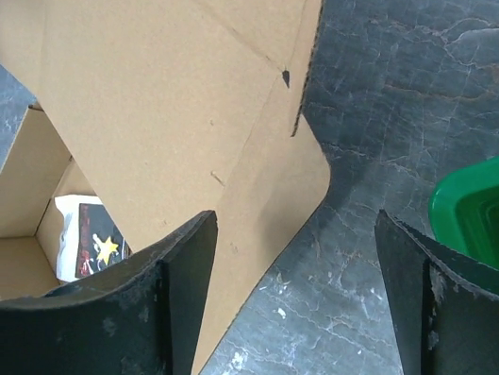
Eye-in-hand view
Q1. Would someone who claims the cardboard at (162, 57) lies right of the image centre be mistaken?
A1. yes

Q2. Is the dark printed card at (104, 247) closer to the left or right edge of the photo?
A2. left

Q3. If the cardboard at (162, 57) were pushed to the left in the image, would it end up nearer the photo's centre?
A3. no

